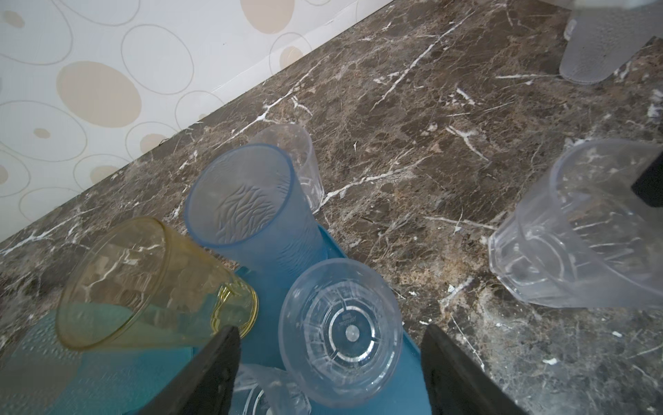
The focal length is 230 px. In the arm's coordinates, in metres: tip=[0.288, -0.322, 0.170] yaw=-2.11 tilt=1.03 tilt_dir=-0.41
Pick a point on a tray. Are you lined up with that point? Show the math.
Tray: pixel (404, 396)
Going straight down, the gripper lands at: (359, 353)
Offset right in the picture ≈ 0.036 m
Offset up in the picture ≈ -0.031 m
Picture right, in the arm's axes = (cos(yaw), sin(yaw)) = (cos(-2.11), sin(-2.11)) = (-0.513, -0.858)
Picture up, in the arm's axes = (-sin(yaw), cos(yaw)) = (0.858, -0.513)
Move = offset right × picture right + offset up × picture up = 0.036 × (-0.513, -0.858) + (-0.031) × (0.858, -0.513) = (-0.045, -0.015) m
New position = tip + move = (0.288, -0.322) + (-0.045, -0.015) = (0.243, -0.337) m
Length of the move = √((-0.045)² + (-0.015)²) = 0.047 m
Lined up (within 0.02 m)? 0.047 ≥ 0.02, so no
